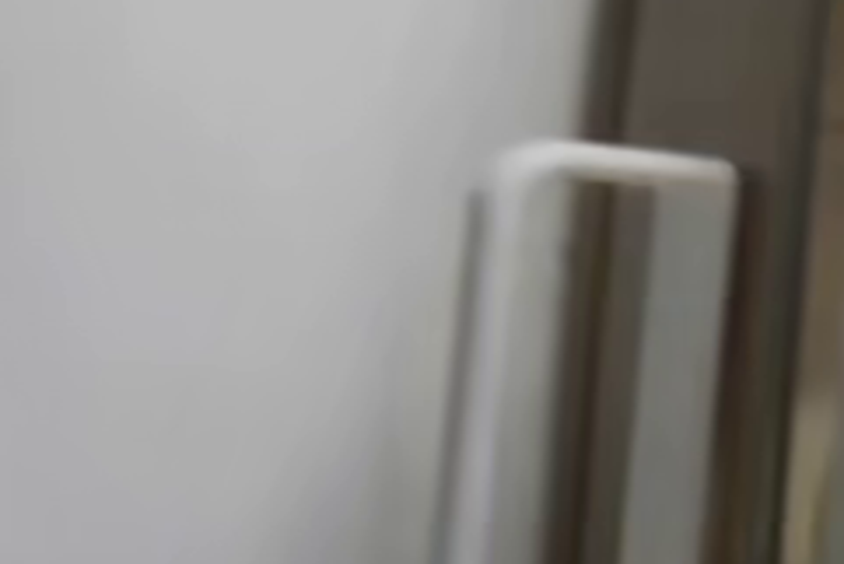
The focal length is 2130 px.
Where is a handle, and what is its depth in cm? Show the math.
Pixel: (674, 404)
Opposite edges: (448, 493), (702, 517)
Apparent span = sqrt((702 - 448)^2 + (517 - 493)^2) = 255 px
Physical span ≈ 3.6 cm
Distance = focal length * physical span / apparent span = 2130 * 3.6 / 255 = 30.1 cm
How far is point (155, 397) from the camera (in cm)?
35.4
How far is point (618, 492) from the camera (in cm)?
31.7
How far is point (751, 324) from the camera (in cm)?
28.5
